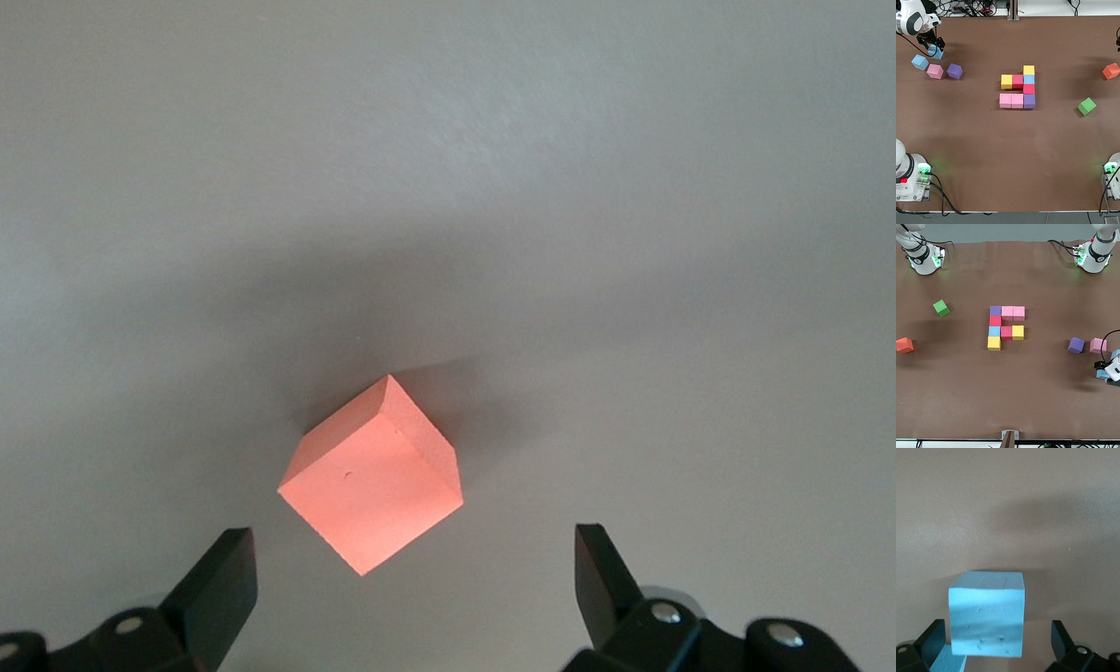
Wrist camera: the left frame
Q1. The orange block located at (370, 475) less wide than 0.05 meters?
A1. no

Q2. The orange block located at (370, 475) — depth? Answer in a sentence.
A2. From the look of it, the orange block located at (370, 475) is 0.249 meters from the camera.

